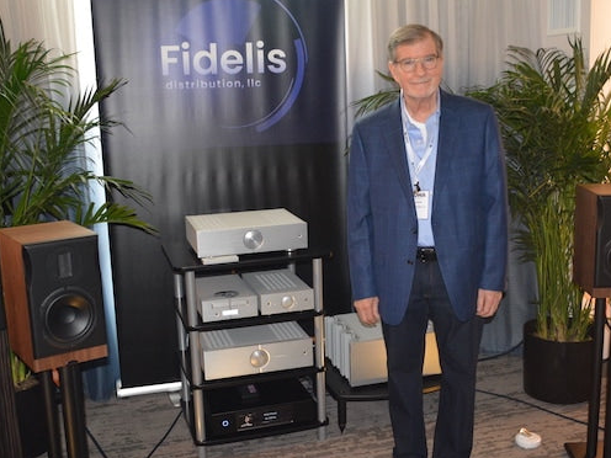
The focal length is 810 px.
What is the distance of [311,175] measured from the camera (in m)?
3.76

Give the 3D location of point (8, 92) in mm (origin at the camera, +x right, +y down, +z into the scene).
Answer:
(-1078, -493, 2976)

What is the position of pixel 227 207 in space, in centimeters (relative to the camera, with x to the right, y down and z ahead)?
(-35, -10, 368)

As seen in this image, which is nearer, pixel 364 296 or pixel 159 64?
pixel 364 296

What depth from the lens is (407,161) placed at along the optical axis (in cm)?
254

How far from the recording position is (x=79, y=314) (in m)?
2.24

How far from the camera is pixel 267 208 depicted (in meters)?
3.75

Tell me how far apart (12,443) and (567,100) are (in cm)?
251

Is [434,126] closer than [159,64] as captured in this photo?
Yes

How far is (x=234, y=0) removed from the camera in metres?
3.54

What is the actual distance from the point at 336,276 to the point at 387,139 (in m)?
1.44

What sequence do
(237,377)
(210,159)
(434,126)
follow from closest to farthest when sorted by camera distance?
(434,126)
(237,377)
(210,159)

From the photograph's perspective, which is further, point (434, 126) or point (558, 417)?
point (558, 417)

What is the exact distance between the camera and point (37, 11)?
11.1ft

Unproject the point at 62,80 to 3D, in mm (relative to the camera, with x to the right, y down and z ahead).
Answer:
(-1015, -620, 3423)

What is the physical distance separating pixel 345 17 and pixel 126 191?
127 cm

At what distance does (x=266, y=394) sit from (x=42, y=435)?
34.9 inches

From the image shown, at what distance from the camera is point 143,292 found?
12.0 ft

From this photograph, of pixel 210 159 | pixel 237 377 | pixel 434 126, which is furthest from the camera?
pixel 210 159

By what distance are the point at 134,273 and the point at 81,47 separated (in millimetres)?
1025

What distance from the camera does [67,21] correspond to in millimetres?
3474

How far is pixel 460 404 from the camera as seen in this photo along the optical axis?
2.71 meters

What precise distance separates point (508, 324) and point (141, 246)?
1.90m
